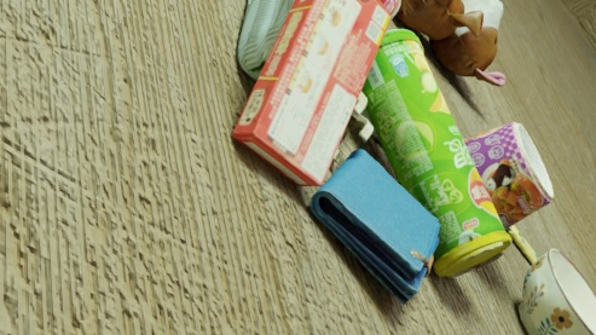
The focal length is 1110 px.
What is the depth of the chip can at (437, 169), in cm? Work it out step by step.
Edges: (382, 37), (486, 263)
True size across the view ≈ 21.8 cm
Apparent size = √((486 - 382)² + (263 - 37)²) = 249 px
Depth = focal length · true size / apparent size = 1110 · 21.8 / 249 = 97.2 cm
